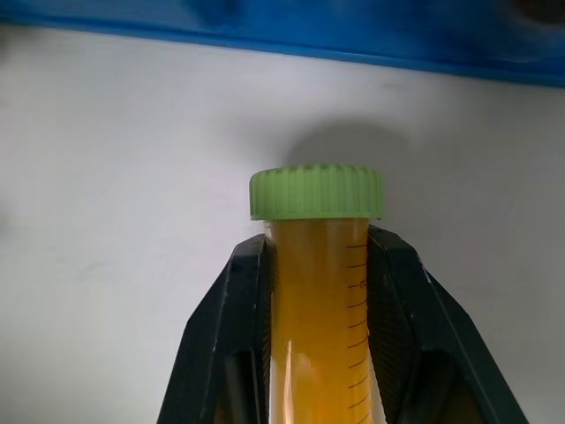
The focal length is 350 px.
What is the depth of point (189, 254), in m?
0.121
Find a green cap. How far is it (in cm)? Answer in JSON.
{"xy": [317, 193], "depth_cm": 7.8}
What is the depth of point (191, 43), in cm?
11.9
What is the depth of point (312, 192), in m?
0.079
